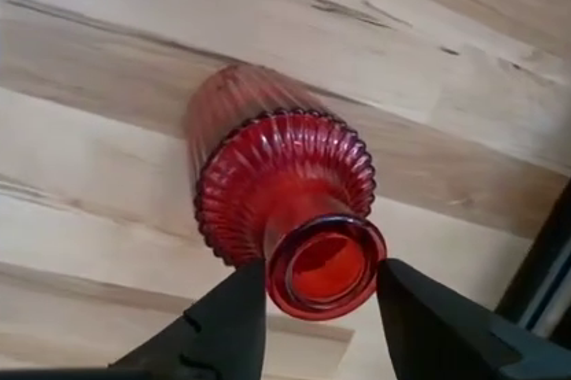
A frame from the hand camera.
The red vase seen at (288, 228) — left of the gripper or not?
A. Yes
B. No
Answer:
A
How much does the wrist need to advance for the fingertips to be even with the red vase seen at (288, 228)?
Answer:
0.3 inches
